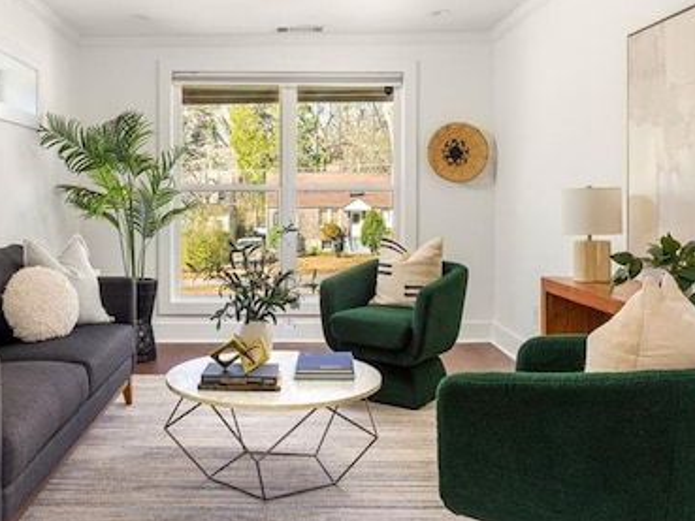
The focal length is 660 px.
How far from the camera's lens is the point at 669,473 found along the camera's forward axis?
1.61 metres

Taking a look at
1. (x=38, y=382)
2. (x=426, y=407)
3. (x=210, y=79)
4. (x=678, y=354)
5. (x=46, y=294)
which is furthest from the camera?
(x=210, y=79)

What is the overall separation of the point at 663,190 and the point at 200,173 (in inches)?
142

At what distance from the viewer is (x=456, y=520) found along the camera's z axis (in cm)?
254

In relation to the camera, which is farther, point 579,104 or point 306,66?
point 306,66

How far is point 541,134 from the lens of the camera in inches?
179

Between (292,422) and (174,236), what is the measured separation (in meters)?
2.49

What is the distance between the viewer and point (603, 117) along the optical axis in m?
3.69

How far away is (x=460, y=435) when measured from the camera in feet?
5.77

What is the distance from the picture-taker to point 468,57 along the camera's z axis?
5.42 m

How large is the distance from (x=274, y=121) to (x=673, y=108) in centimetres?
329

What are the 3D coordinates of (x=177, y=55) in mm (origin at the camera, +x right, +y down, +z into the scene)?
(-1395, -1687, 5249)

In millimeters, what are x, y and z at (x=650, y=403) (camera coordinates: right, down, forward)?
(684, 321, 1604)

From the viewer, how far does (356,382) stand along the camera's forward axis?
2.68 meters

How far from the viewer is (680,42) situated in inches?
114

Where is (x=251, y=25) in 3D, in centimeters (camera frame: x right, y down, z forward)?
(-74, -180, 491)

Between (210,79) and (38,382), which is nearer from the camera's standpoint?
(38,382)

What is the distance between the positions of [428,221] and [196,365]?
9.98 ft

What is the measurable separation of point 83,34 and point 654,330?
15.8ft

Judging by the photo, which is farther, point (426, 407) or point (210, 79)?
point (210, 79)

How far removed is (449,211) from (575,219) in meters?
2.23

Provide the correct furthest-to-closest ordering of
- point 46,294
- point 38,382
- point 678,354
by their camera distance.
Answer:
point 46,294 → point 38,382 → point 678,354

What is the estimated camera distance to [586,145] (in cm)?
390
